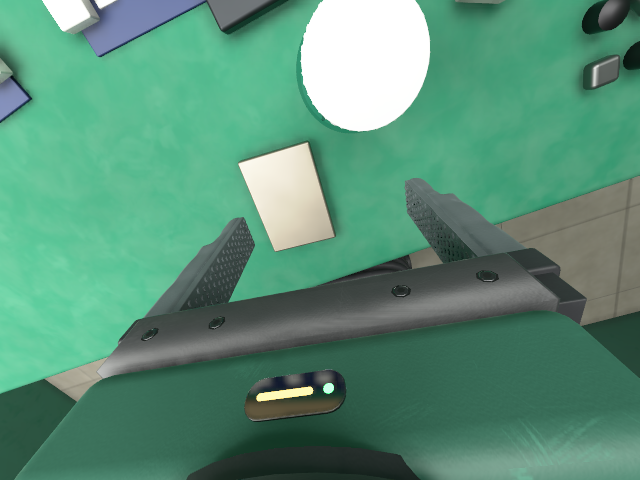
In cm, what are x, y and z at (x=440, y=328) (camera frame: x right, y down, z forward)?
(2.5, 1.8, 5.5)

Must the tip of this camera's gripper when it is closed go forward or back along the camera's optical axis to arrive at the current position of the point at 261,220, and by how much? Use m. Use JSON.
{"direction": "forward", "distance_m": 0.168}

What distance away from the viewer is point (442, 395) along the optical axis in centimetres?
4.3

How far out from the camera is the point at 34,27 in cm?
26.7

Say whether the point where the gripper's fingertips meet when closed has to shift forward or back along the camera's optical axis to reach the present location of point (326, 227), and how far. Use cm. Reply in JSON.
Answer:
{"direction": "forward", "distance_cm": 17.1}

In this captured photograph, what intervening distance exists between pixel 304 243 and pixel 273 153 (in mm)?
124

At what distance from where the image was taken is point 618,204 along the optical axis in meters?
1.129

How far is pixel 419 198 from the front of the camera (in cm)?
14.4

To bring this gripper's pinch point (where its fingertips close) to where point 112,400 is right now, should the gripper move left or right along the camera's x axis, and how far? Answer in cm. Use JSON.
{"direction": "left", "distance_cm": 4.9}

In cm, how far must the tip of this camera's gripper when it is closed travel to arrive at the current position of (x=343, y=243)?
20.0

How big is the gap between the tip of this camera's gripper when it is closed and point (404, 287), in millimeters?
122

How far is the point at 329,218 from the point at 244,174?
11.9 cm

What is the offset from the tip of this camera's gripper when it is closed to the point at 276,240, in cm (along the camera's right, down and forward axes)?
(-6.3, 1.8, 18.1)

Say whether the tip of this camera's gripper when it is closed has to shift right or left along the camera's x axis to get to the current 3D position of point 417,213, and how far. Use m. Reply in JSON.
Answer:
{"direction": "right", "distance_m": 0.053}

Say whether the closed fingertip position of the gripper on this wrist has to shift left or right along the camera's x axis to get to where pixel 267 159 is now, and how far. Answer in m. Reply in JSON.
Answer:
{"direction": "left", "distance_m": 0.065}

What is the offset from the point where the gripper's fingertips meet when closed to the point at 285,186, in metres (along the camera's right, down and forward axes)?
(-0.046, -0.049, 0.145)

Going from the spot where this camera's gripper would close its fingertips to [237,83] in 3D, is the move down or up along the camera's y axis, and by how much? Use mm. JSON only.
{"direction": "up", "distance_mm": 152}

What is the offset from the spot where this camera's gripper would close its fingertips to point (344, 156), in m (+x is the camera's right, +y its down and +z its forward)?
(0.026, -0.084, 0.139)

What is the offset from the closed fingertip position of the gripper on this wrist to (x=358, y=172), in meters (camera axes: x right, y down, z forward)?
(0.045, -0.067, 0.148)

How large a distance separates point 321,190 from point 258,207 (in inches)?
3.31
